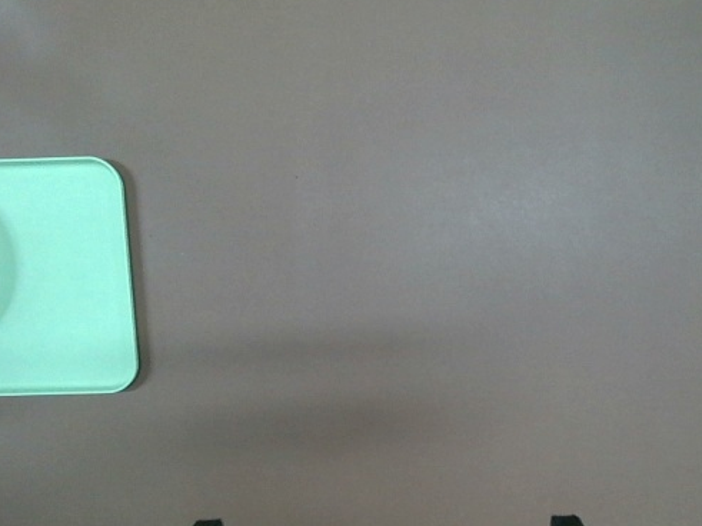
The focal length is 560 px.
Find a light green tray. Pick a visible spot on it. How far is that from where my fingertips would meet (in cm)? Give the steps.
Where the fingertips would meet: pixel (388, 525), depth: about 16.4 cm
Light green tray: pixel (52, 329), depth: about 63.1 cm
Forward = object depth - fingertip depth = 63.1 - 16.4 = 46.7 cm
Right of the fingertips: about -41.9 cm
Down from the fingertips: about -5.3 cm
Straight-line distance = sqrt(forward^2 + right^2 + down^2) = sqrt(46.7^2 + (-41.9)^2 + (-5.3)^2) = 63.0 cm
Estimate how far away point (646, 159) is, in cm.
60.4
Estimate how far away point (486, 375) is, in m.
0.635
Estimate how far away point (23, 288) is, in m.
0.626
